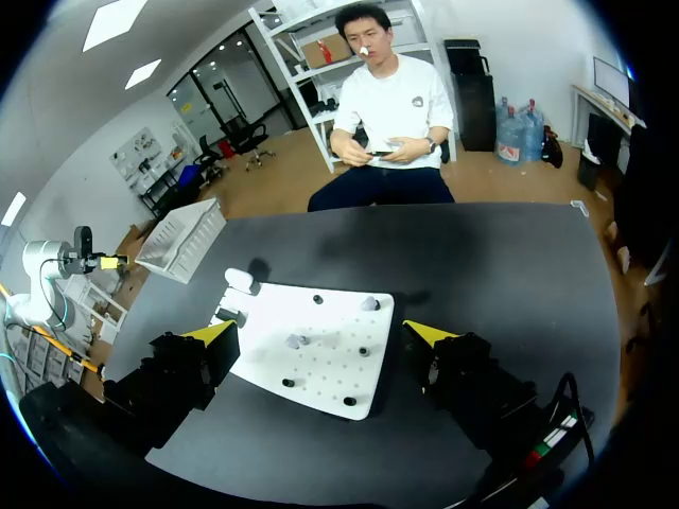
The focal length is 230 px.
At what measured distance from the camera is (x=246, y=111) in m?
4.077

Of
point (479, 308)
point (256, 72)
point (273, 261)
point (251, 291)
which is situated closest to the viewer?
point (479, 308)

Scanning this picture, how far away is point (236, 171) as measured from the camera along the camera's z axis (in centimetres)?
337.2

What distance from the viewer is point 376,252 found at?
1.100 ft

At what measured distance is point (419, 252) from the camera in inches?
11.98

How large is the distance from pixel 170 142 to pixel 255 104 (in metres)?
2.051

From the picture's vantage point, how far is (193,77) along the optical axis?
9.916ft

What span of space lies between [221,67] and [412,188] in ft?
16.234

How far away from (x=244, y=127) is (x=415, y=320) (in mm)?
3531

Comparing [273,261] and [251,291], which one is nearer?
[251,291]

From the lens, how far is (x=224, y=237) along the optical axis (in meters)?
0.547

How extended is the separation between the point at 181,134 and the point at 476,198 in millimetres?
5441

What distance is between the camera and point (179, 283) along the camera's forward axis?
0.493 meters

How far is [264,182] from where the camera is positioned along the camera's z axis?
2.533 meters

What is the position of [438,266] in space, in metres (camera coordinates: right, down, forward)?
(0.151, 0.027, 0.278)

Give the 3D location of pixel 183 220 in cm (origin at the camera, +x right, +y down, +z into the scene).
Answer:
(-52.4, -9.9, 69.4)

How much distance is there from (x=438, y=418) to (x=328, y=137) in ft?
7.093

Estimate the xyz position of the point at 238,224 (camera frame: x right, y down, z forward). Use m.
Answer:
(-0.235, -0.060, 0.561)

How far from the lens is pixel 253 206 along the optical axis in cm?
225.7

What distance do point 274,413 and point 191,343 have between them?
235 millimetres

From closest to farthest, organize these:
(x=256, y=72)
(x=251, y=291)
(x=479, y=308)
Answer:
1. (x=479, y=308)
2. (x=251, y=291)
3. (x=256, y=72)

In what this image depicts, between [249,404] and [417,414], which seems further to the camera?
[249,404]

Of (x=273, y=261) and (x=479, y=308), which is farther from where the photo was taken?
(x=273, y=261)
